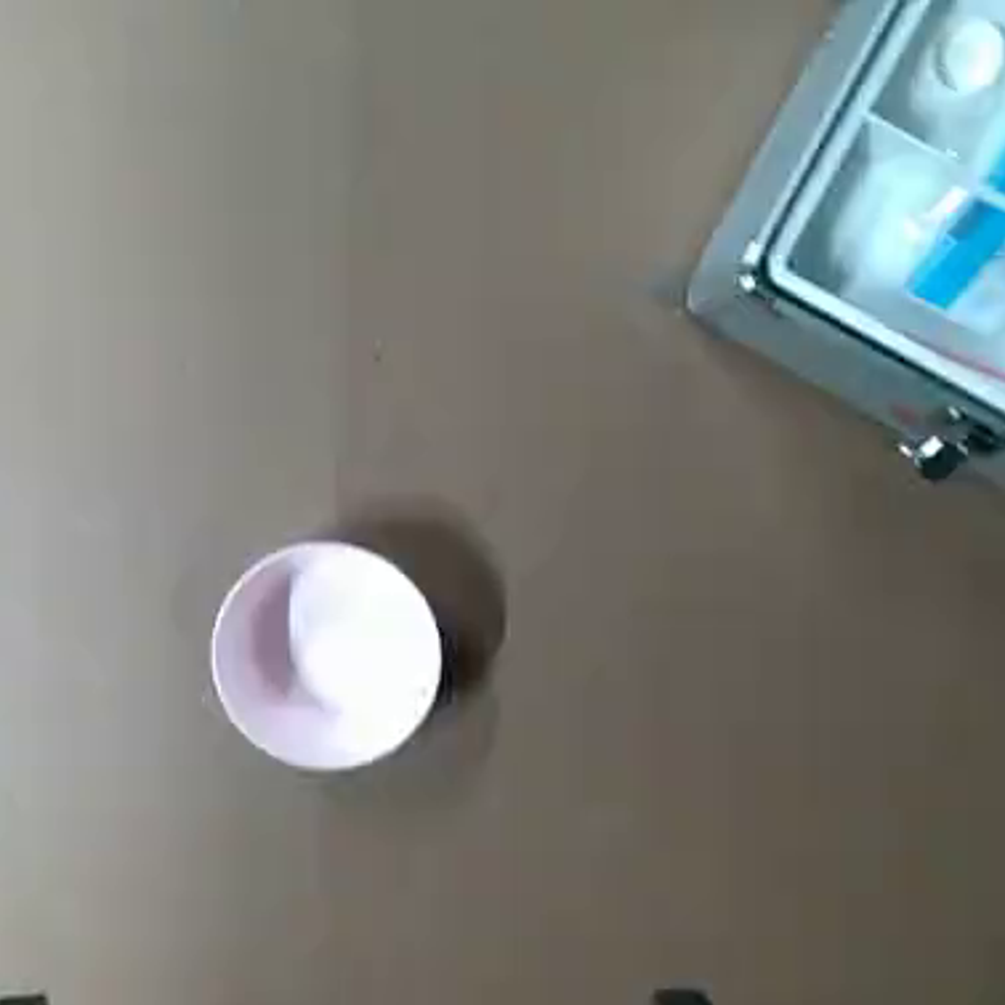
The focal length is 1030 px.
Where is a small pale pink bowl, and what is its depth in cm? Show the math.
Position in the image: (312, 732)
Edges: (211, 656), (440, 656)
Apparent size = 440 - 211 = 229 px
True size ~ 12.2 cm
Depth = focal length * true size / apparent size = 1030 * 12.2 / 229 = 54.9 cm
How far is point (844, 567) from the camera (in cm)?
56.1
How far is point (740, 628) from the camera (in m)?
0.57
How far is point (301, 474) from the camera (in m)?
0.56
